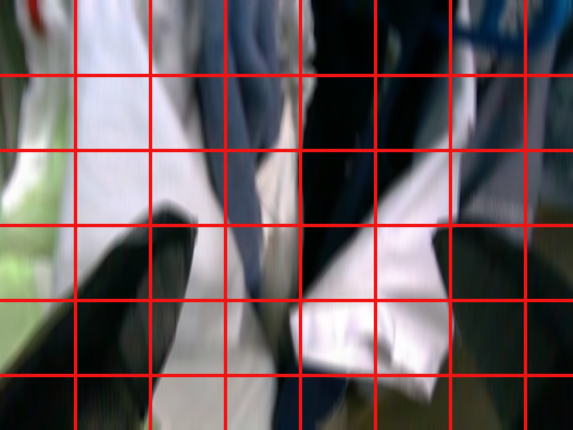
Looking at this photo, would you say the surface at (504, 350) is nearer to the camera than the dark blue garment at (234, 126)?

yes

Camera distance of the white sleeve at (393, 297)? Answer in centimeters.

The camera is separated from the white sleeve at (393, 297) by 23 cm.

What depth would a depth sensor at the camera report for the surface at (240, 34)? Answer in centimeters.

The surface at (240, 34) sits 17 cm from the camera.

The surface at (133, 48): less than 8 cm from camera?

no

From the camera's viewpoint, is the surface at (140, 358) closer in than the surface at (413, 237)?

yes

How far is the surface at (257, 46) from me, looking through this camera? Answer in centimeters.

From the viewpoint of this photo, the surface at (257, 46) is 18 cm away.

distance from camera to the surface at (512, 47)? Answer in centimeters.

The distance from the camera to the surface at (512, 47) is 17 cm.

